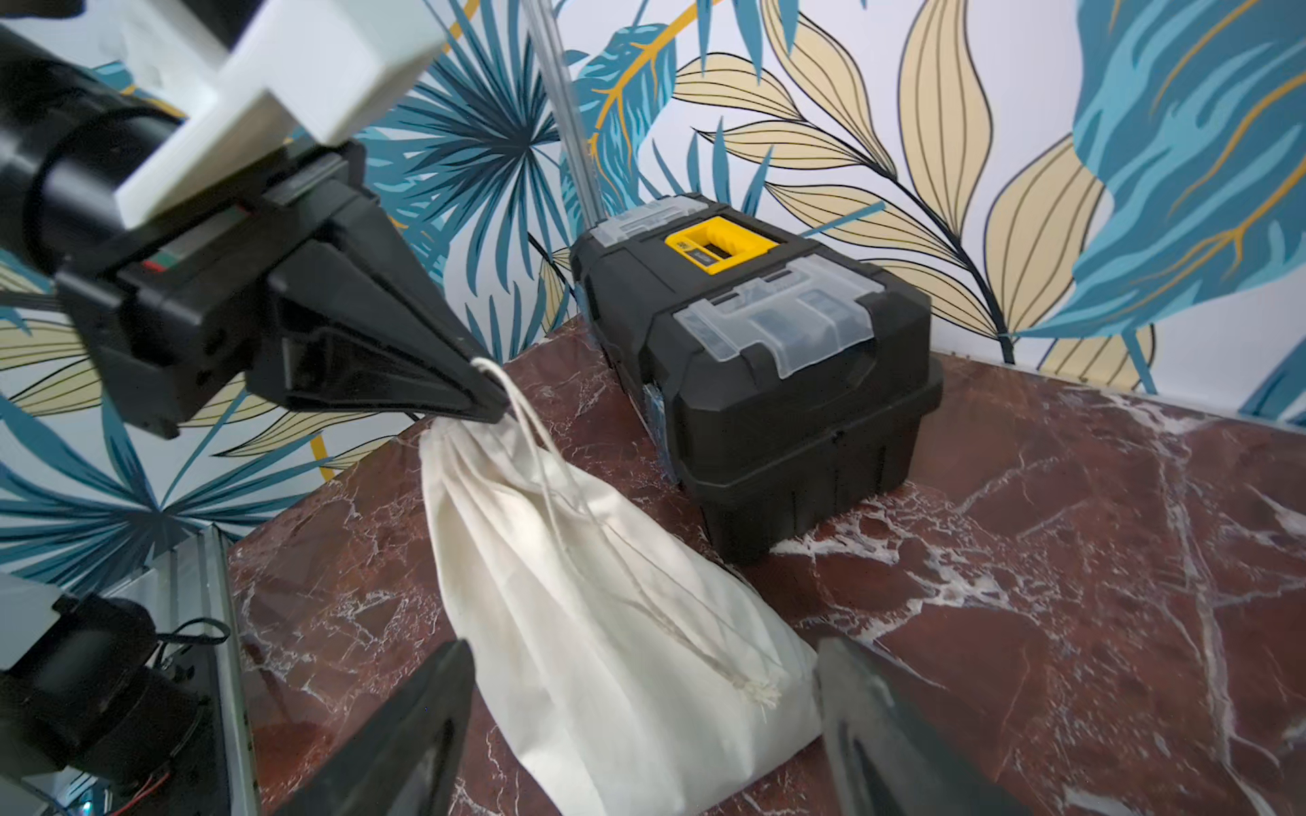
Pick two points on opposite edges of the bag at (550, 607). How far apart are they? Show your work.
True size ≈ 19.3 cm
Endpoints: (424, 497), (750, 782)
Apparent size = √((750 − 424)² + (782 − 497)²) = 433 px
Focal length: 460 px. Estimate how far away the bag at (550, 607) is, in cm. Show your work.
Depth = focal length × true size ÷ apparent size = 460 × 19.3 ÷ 433 = 20.5 cm
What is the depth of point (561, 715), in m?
0.20
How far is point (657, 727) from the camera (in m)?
0.20
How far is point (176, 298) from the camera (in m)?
0.11
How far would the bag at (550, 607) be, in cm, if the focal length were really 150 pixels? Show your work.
Depth = focal length × true size ÷ apparent size = 150 × 19.3 ÷ 433 = 6.7 cm
